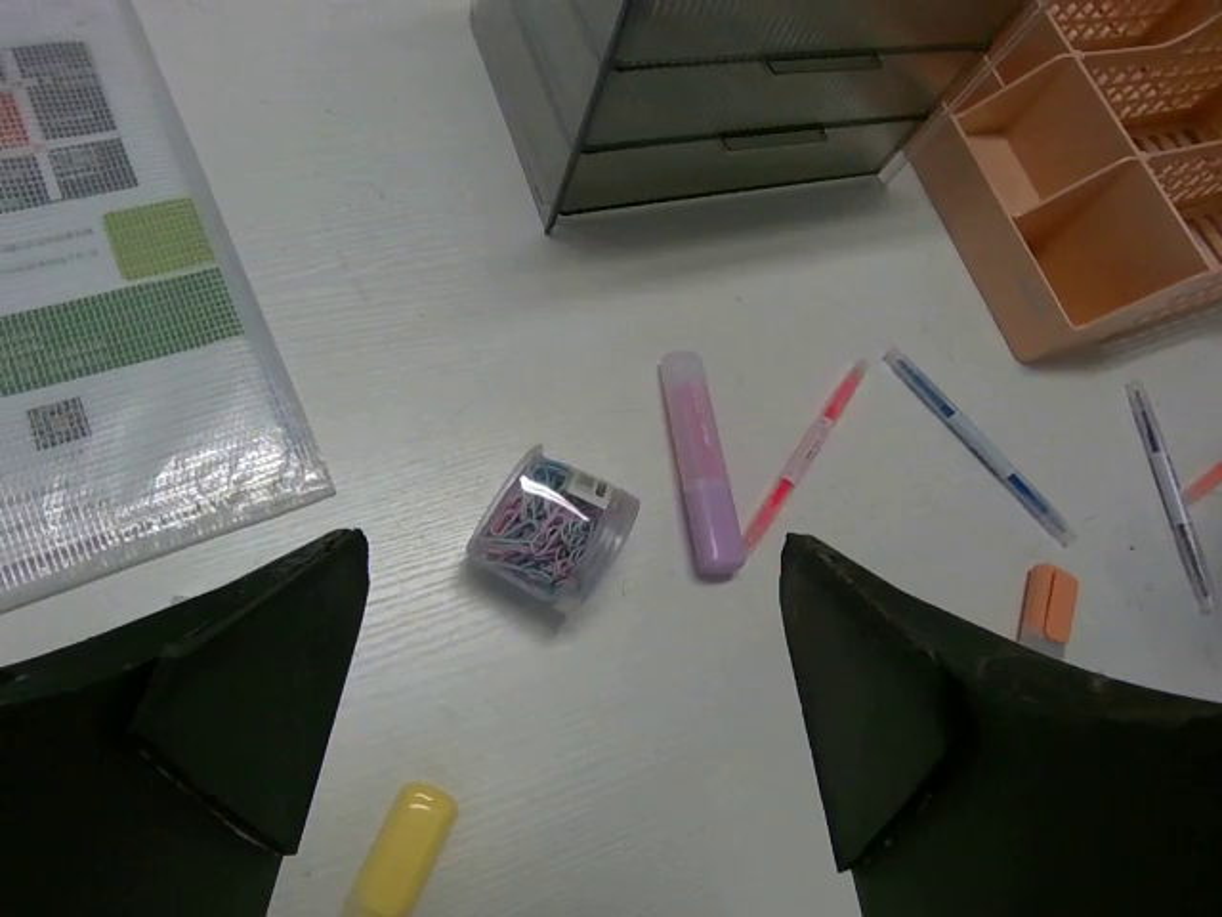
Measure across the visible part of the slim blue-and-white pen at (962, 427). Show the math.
Actual size ≈ 15.5 cm
Edges: (888, 350), (1071, 540)
Apparent size = √((1071 − 888)² + (540 − 350)²) = 264 px
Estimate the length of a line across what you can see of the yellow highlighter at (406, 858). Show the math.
Actual size ≈ 2.3 cm
Edges: (375, 844), (430, 870)
Apparent size = √((430 − 375)² + (870 − 844)²) = 61 px
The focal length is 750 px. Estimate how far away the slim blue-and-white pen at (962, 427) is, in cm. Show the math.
Distance = focal length × actual size / apparent size = 750 × 15.5 / 264 = 44.0 cm
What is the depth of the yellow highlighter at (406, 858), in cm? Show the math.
Distance = focal length × actual size / apparent size = 750 × 2.3 / 61 = 28.3 cm
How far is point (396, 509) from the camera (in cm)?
33.6
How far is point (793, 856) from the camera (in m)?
0.33
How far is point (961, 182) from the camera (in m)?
0.49
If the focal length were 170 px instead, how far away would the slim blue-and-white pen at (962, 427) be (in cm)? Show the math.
Distance = focal length × actual size / apparent size = 170 × 15.5 / 264 = 10.0 cm
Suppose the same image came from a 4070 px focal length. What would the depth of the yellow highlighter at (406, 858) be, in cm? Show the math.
Distance = focal length × actual size / apparent size = 4070 × 2.3 / 61 = 153.5 cm
